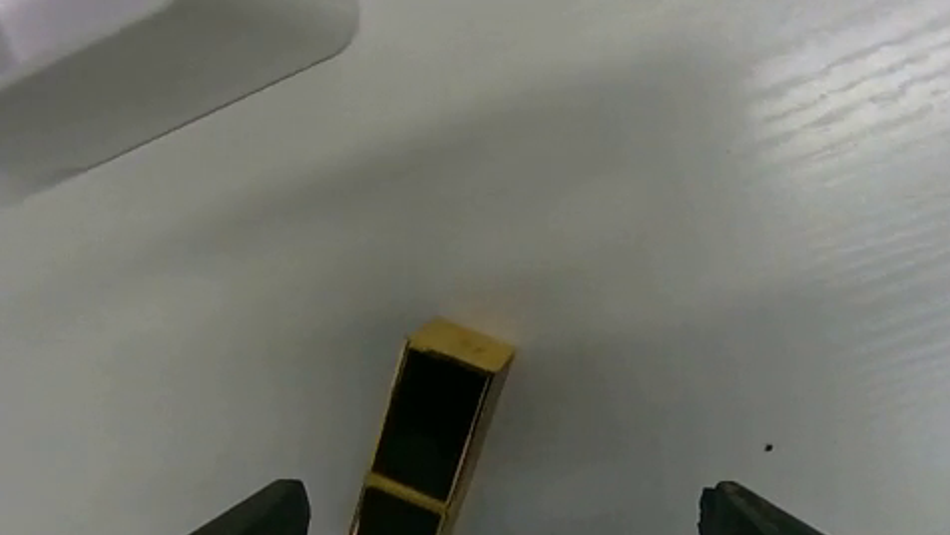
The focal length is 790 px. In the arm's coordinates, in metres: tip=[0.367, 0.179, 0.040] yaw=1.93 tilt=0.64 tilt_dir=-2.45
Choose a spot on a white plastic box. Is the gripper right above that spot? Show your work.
White plastic box: pixel (52, 0)
Spot straight below the gripper: (553, 415)
Error right in the image ≈ -0.126 m
Error up in the image ≈ 0.102 m
Image right, in the arm's axes = (cos(yaw), sin(yaw)) = (cos(1.93), sin(1.93)) = (-0.352, 0.936)
Image up, in the arm's axes = (-sin(yaw), cos(yaw)) = (-0.936, -0.352)
Move = error right · image right + error up · image up = -0.126 · (-0.352, 0.936) + 0.102 · (-0.936, -0.352) = (-0.051, -0.154) m
Goal = tip + move = (0.367, 0.179) + (-0.051, -0.154) = (0.316, 0.025) m
Distance to move = √((-0.051)² + (-0.154)²) = 0.162 m
Lined up (within 0.02 m)? 0.162 ≥ 0.02, so no
